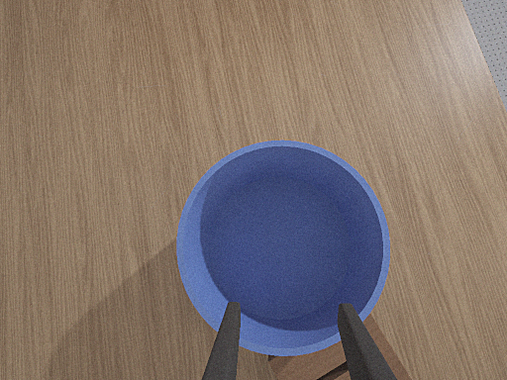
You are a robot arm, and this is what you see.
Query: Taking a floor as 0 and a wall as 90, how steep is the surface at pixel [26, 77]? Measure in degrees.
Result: 0 degrees
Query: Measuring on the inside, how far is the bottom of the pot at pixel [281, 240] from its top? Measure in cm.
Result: 8.0cm
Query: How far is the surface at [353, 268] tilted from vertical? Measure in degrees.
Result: 1 degree
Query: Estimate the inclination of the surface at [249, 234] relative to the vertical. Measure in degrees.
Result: 90 degrees
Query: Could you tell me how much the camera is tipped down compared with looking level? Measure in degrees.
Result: 78 degrees
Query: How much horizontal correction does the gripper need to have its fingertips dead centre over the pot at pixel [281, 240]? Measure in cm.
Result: 3.2cm
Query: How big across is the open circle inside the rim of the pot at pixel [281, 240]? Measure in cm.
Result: 12.4cm
